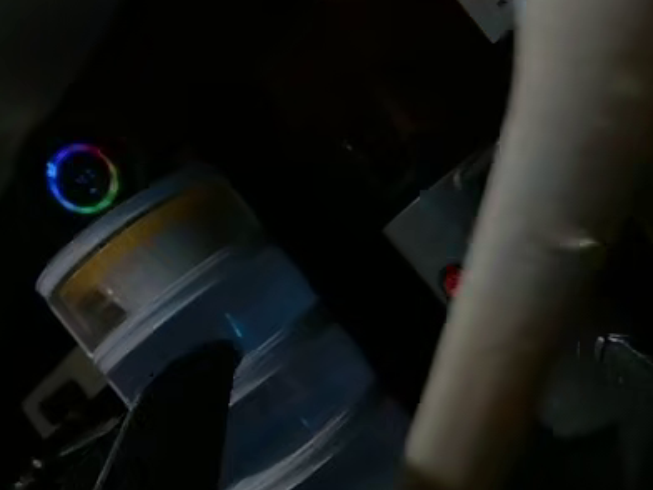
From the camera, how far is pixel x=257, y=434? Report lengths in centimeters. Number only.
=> 67.1
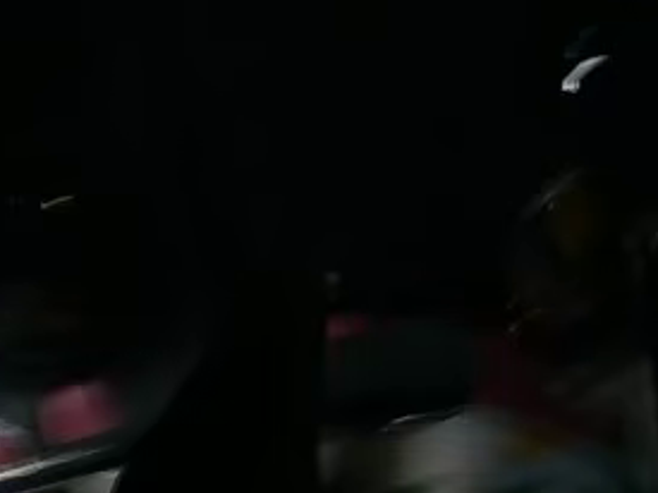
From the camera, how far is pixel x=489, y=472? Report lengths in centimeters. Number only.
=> 16.8
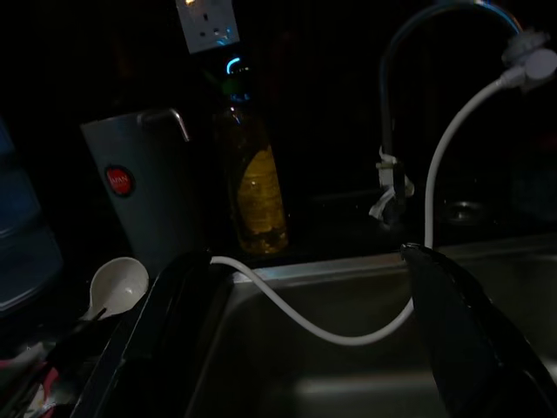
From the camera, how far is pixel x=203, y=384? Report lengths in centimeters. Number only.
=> 37.1
